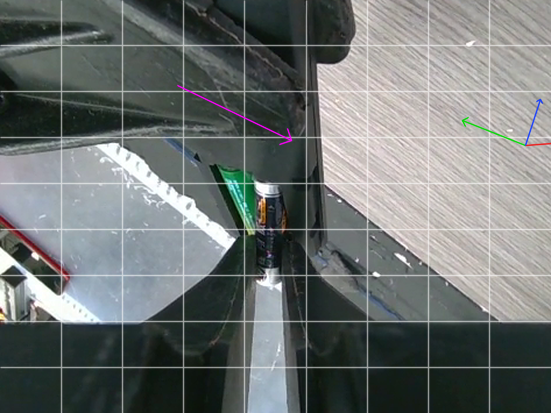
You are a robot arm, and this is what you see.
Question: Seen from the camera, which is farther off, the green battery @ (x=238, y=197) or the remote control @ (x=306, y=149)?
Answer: green battery

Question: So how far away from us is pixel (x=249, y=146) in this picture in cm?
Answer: 10.4

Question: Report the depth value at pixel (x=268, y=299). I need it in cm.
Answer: 42.4

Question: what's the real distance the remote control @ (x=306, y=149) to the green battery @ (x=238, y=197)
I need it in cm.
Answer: 3.5

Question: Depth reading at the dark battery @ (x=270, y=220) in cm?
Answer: 12.8

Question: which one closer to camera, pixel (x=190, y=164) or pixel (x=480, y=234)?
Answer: pixel (x=480, y=234)

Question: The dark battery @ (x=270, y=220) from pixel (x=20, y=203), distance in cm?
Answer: 50.9

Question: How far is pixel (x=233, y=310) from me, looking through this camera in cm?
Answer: 8.9

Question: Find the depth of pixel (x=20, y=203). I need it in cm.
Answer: 53.8

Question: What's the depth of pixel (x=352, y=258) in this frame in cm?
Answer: 33.7

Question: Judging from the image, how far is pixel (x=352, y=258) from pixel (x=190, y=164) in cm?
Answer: 14.2

